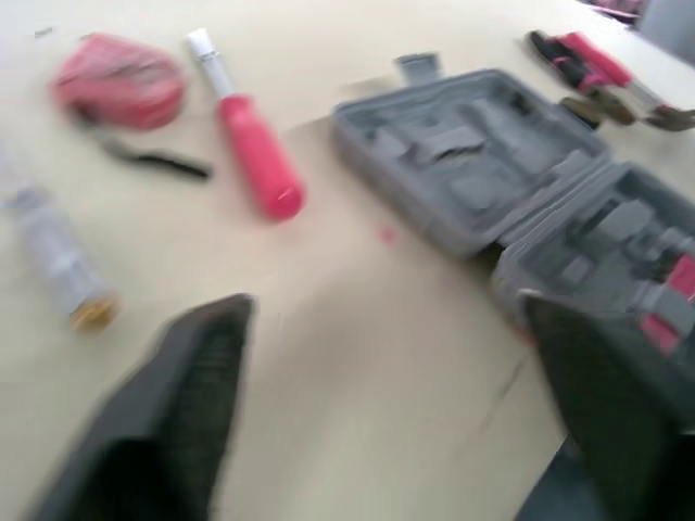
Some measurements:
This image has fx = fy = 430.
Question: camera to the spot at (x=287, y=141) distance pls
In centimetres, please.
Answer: 23.6 centimetres.

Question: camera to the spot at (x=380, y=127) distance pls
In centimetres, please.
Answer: 25.1 centimetres.

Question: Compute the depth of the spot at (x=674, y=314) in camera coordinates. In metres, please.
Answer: 0.212 metres.

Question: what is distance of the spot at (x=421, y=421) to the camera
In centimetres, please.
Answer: 15.9 centimetres.

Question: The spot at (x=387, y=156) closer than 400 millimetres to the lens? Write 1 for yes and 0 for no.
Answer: 1

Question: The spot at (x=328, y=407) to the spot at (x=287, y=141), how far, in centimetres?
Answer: 14.8 centimetres.

